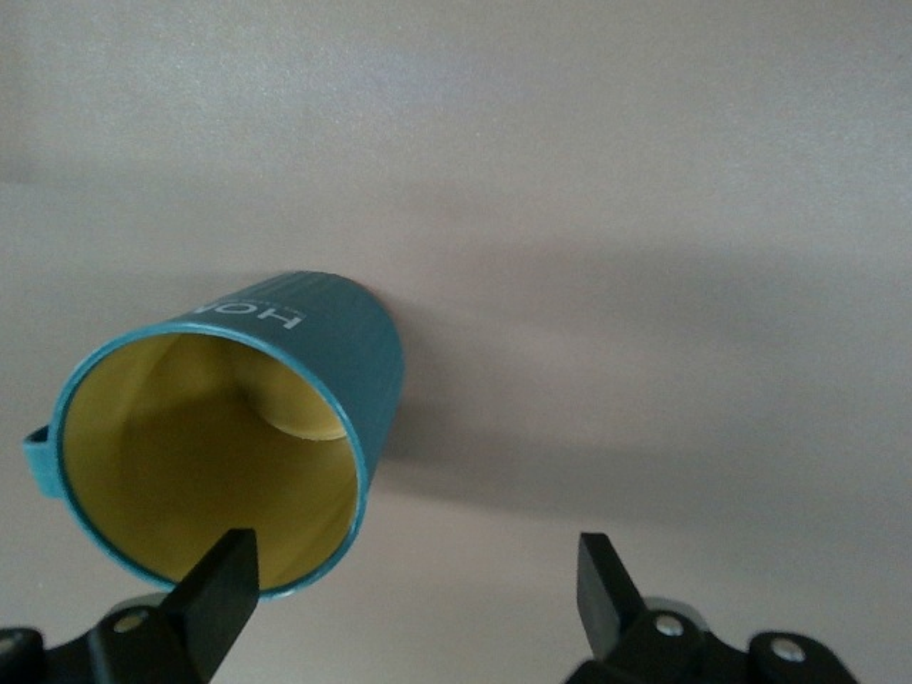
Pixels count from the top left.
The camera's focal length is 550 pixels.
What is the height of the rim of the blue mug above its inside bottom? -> 10 cm
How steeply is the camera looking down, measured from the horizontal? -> 74 degrees
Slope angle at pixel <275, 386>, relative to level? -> 1 degree
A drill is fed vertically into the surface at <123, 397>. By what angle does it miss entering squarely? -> 87 degrees
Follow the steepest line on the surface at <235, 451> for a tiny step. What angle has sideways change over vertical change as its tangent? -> 4 degrees
